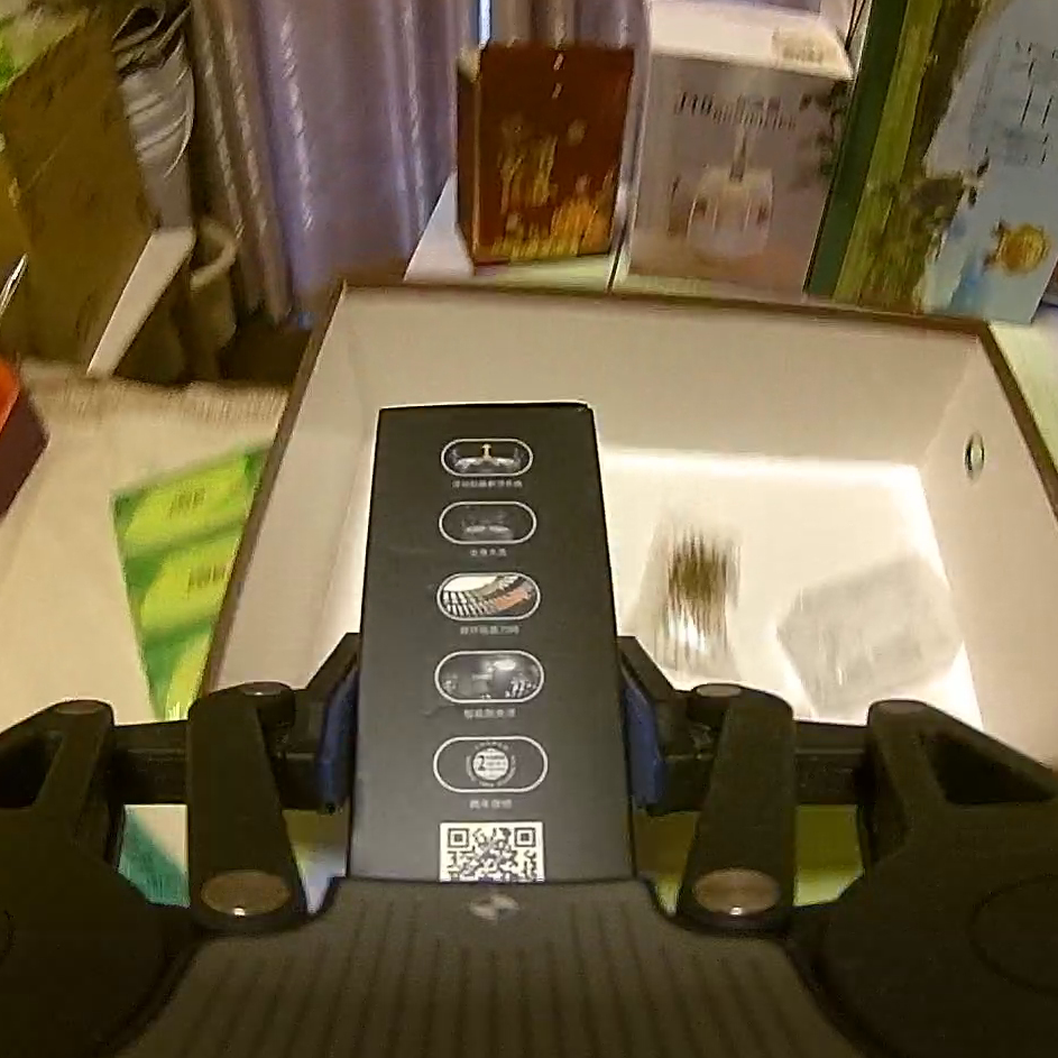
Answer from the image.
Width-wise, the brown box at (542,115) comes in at 0.111 meters.
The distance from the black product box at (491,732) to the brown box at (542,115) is 0.475 meters.
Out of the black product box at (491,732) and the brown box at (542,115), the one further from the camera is the brown box.
